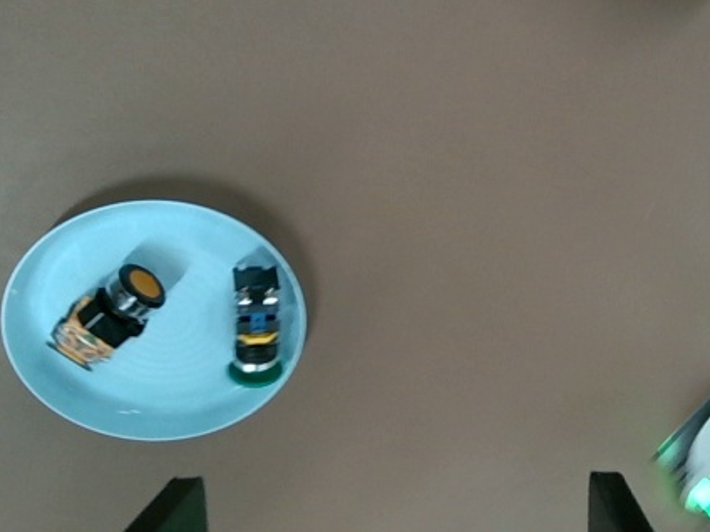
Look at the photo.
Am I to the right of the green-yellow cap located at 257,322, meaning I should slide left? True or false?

true

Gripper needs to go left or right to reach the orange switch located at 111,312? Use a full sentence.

Relative to the gripper, the orange switch located at 111,312 is on the left.

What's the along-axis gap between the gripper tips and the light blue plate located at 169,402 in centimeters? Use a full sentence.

Counting only the direction the gripper points, the light blue plate located at 169,402 is ahead of the jaw tips by 30.0cm.

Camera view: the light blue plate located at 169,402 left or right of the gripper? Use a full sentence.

In the photo, the light blue plate located at 169,402 is found to the left of the gripper.

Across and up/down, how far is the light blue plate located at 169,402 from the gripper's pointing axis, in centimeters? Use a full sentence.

Aligning the claw with the light blue plate located at 169,402 in the end effector's frame takes 18.9cm to the left and 8.2cm down.

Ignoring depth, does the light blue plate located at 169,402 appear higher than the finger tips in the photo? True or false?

True.

